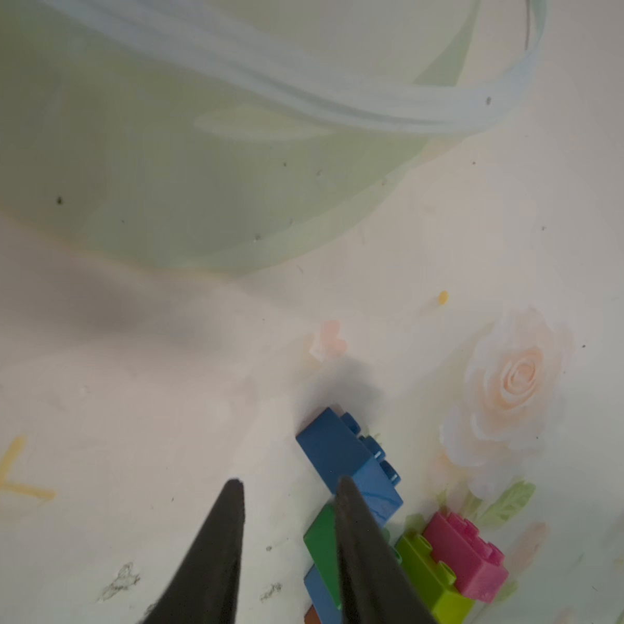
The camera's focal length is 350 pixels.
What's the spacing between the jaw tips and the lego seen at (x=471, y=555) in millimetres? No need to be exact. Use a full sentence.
The distance from the fingertips to the lego seen at (x=471, y=555) is 148 mm.
